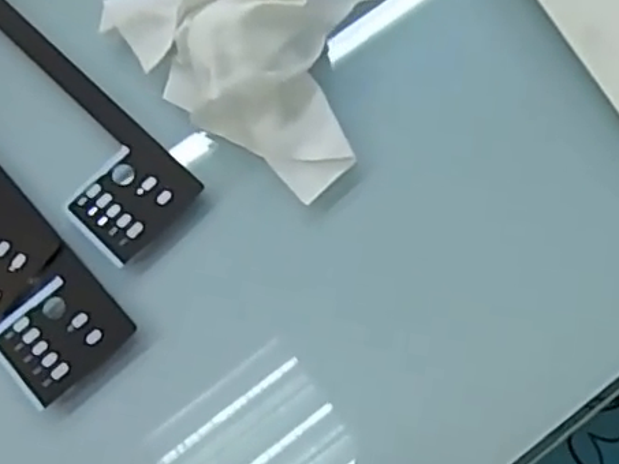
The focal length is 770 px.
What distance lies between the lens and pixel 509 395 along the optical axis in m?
0.315

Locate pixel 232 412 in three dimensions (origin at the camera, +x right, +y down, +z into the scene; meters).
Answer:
(-0.030, 0.072, 0.309)

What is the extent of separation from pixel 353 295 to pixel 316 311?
17 millimetres

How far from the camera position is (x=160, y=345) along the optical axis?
0.297 metres

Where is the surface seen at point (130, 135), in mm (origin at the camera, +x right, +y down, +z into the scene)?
(-70, -38, 316)

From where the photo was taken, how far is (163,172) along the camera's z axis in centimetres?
31.0

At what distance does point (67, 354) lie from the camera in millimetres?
291

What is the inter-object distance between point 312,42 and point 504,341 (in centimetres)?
14.6

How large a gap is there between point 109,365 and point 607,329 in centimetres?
19.5

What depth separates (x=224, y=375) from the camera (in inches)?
12.05

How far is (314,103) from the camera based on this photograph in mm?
308

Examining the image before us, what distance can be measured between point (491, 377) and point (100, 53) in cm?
21.1

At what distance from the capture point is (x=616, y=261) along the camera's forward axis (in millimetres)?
303

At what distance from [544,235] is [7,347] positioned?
213 millimetres

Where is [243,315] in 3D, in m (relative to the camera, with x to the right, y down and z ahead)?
(-0.025, 0.034, 0.309)

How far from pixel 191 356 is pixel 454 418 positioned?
0.112m

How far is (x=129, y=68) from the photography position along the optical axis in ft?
1.065

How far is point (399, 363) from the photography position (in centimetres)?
32.2
